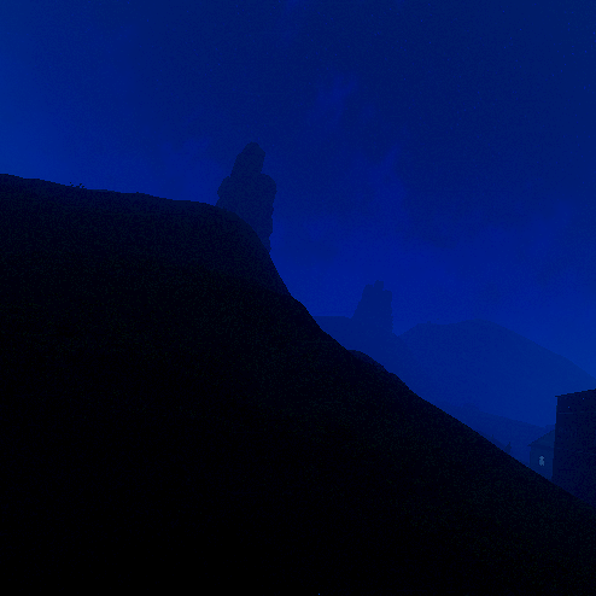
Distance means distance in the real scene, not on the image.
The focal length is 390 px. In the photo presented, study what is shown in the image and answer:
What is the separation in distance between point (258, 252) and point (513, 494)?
108 feet

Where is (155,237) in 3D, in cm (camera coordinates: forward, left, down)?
(3466, 1271, -545)

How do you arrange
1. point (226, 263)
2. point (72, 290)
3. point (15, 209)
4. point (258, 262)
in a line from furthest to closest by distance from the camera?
point (258, 262)
point (226, 263)
point (15, 209)
point (72, 290)

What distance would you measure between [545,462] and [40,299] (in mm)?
87716

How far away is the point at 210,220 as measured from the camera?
4188 centimetres

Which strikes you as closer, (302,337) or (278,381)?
(278,381)

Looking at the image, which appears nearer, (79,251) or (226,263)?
(79,251)

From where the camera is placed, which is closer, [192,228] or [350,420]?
[350,420]

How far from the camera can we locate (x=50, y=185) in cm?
3945

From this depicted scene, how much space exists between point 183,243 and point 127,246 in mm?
7438

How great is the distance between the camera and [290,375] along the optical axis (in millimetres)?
25445

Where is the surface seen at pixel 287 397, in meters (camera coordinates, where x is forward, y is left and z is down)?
(23.95, 0.61, 6.06)

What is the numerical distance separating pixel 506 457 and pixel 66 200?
43.7m

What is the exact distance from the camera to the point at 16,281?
1965 cm

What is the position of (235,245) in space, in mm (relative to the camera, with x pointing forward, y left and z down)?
(41405, 6631, -5641)

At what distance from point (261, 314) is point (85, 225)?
53.5ft

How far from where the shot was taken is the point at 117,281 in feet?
72.3

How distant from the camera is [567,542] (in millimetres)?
17324

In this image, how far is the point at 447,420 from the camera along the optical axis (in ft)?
94.8

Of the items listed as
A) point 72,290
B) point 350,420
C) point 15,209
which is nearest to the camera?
point 72,290

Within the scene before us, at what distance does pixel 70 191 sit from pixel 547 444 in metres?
89.2

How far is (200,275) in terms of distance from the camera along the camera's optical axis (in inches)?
1026

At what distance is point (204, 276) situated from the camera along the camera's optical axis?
85.6 feet
